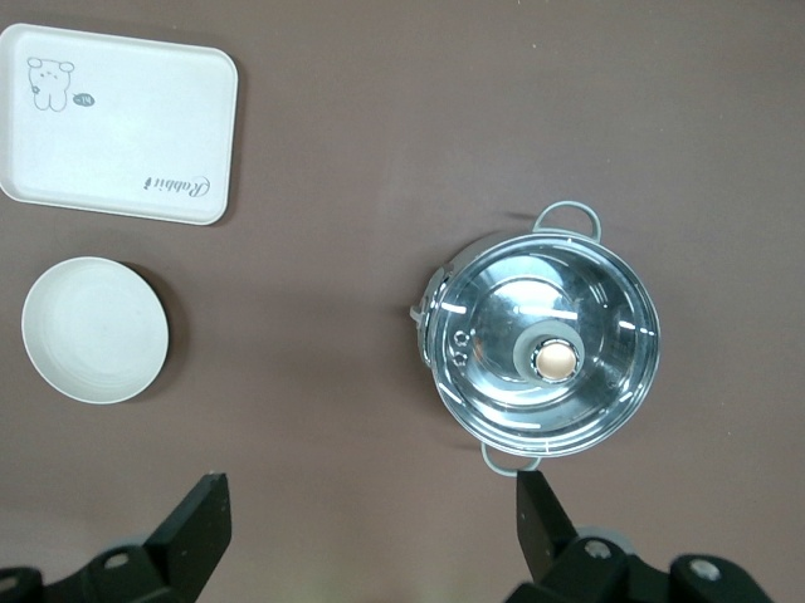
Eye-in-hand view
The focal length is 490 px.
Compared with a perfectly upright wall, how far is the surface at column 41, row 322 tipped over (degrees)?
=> 67
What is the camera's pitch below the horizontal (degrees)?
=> 82
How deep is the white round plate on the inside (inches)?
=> 0.7
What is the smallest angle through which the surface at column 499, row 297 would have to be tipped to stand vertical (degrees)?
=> 81
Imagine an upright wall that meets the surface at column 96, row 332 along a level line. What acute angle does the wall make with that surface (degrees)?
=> 89
